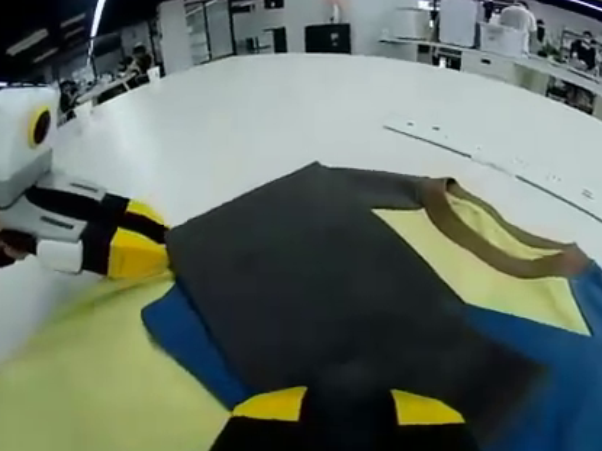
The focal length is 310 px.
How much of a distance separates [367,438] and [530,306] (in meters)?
0.117

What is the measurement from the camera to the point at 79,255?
0.487ft

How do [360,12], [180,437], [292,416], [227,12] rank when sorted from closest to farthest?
[292,416] < [180,437] < [360,12] < [227,12]

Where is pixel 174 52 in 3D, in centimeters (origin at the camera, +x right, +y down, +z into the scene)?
(-256.9, -339.7, 499.6)

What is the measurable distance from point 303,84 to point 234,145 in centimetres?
34.5

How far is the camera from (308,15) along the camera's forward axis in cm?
240.6

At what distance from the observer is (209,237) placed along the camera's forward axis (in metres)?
0.207

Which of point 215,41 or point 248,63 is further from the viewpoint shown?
point 215,41

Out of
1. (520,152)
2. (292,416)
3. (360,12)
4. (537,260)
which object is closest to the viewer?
(292,416)

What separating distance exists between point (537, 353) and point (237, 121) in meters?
0.459

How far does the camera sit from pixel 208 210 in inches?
9.15

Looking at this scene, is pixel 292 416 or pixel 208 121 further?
pixel 208 121

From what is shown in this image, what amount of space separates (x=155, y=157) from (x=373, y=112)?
0.313 m

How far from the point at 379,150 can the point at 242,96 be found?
0.393m

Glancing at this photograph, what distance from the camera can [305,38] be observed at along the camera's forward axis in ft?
7.713

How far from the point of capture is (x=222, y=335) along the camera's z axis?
0.146 m

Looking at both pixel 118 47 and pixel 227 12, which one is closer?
pixel 118 47

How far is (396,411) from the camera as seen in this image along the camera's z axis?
3.35 inches

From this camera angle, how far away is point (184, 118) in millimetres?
522

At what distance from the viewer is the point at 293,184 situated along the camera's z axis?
0.258 metres

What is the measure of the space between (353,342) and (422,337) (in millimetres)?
34

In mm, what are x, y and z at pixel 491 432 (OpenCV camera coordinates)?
(75, 84, 85)

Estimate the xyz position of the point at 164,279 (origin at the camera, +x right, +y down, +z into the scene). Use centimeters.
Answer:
(-9.2, 3.4, 19.0)
